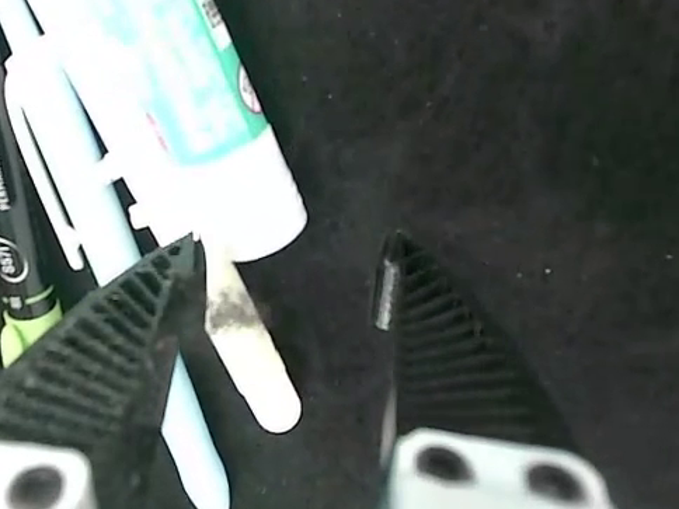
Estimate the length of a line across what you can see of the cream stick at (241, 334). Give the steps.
Real size ≈ 1.3 cm
Opposite edges: (215, 348), (264, 324)
Size in the image = √((264 − 215)² + (348 − 324)²) = 55 px
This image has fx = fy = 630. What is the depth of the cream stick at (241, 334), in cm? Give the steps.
Distance = focal length × real size / size in the image = 630 × 1.3 / 55 = 14.9 cm
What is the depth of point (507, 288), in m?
0.145
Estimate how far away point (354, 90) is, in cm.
12.8
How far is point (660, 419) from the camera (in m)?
0.159
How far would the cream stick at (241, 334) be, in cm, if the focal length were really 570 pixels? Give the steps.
Distance = focal length × real size / size in the image = 570 × 1.3 / 55 = 13.5 cm
